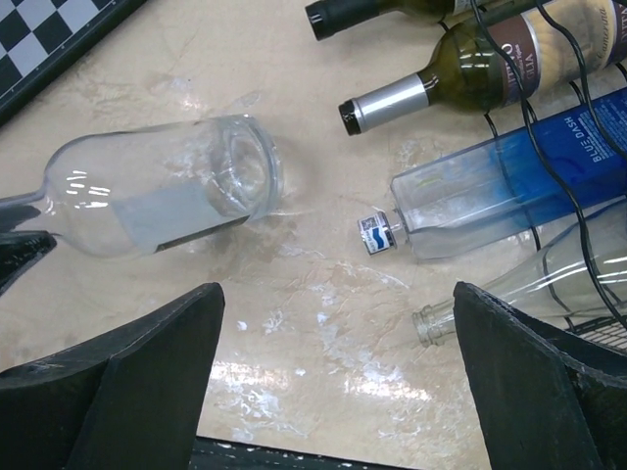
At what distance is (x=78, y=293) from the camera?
1.479 ft

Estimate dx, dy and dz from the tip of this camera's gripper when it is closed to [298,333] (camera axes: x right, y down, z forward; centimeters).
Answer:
(-2.1, 6.3, 24.8)

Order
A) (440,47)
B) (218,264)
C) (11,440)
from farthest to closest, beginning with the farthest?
(218,264)
(440,47)
(11,440)

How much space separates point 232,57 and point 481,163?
27.6 centimetres

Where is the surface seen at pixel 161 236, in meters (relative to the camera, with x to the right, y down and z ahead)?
(-0.107, 0.001, 0.306)

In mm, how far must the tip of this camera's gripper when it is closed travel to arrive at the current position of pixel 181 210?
193

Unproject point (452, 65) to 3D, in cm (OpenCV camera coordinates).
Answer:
(10.6, -13.0, 31.9)

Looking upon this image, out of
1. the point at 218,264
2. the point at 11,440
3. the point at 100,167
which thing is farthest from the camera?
the point at 218,264

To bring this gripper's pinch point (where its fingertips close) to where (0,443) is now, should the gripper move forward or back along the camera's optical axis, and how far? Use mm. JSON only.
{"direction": "back", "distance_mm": 80}

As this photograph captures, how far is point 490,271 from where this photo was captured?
1.195 ft

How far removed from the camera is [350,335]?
38.5 cm

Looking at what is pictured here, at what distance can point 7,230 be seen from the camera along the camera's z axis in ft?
0.891

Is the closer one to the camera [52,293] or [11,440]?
[11,440]

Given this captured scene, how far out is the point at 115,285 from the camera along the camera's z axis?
0.443 m

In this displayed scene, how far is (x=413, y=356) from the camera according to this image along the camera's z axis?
1.218 feet

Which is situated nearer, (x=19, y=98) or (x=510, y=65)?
(x=510, y=65)

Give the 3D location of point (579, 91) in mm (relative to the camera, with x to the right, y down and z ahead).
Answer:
(225, -122, 345)

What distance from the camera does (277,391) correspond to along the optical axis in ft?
1.295

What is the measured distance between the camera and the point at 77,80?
0.477 meters

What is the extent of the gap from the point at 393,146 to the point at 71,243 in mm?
272

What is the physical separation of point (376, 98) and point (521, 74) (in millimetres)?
109

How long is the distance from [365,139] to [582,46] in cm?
18.5

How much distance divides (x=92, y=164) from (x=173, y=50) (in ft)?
0.721

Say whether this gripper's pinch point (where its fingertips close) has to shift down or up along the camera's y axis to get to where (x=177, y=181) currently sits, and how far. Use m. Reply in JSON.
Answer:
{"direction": "up", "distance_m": 0.065}

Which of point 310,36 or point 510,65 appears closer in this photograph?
point 510,65

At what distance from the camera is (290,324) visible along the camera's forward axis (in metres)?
0.399

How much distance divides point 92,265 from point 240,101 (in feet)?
0.746
